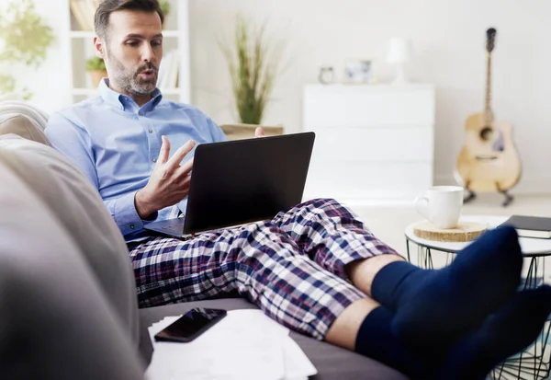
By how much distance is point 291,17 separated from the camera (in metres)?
4.81

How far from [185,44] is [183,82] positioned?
26cm

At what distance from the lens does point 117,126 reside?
1.87 meters

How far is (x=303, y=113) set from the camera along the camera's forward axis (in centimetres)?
475

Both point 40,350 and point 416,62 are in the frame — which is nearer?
point 40,350

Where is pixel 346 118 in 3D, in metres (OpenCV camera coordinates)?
(0.51, -0.51, 4.48)

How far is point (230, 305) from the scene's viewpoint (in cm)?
128

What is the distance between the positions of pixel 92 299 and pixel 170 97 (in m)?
3.99

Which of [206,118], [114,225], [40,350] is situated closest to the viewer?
[40,350]

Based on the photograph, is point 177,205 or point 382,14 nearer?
point 177,205

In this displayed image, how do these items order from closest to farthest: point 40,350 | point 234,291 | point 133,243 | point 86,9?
1. point 40,350
2. point 234,291
3. point 133,243
4. point 86,9

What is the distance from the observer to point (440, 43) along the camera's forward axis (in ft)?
15.7

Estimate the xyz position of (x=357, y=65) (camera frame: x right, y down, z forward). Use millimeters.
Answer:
(614, -927, 4719)

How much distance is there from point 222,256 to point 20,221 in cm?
60

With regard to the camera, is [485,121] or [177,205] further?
[485,121]

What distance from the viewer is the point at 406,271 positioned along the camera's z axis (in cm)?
107

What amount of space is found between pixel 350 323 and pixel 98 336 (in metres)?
0.47

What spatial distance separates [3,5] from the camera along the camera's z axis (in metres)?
4.39

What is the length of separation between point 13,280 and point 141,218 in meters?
0.89

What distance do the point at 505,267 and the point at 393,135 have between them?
361 cm

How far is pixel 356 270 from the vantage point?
1189 mm

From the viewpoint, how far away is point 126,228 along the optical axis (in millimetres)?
1604

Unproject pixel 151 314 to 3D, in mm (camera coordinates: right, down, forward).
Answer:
(-243, 244, 1244)
